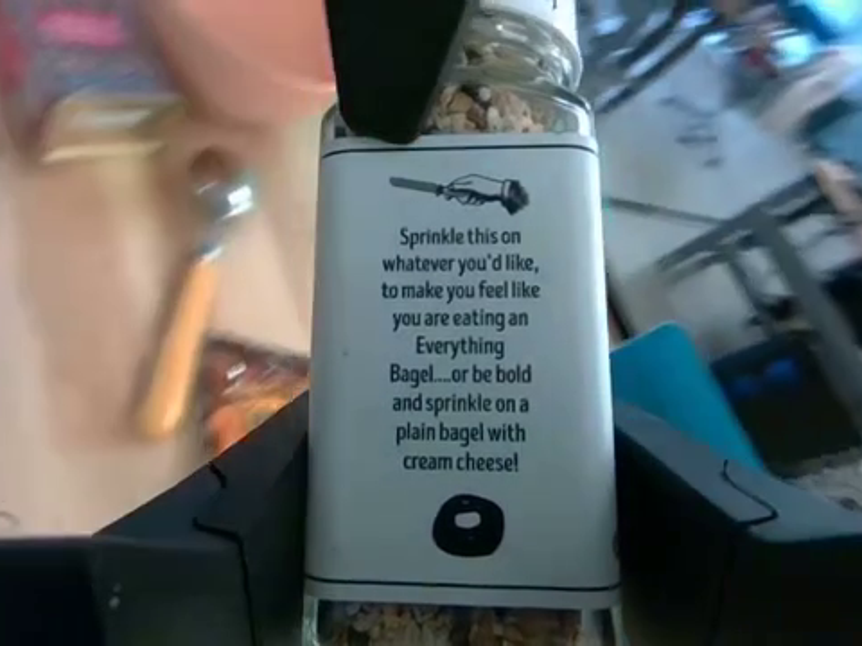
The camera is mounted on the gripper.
From which side should air be blown at the pink bowl near 254,90 to move it toward the photo's middle, right or left?
Answer: Left
Suppose two copies of the pink bowl near 254,90 slid sideways at the same speed in opposite directions. Which way, left or right, is the one that exits the photo first going?
Answer: Left
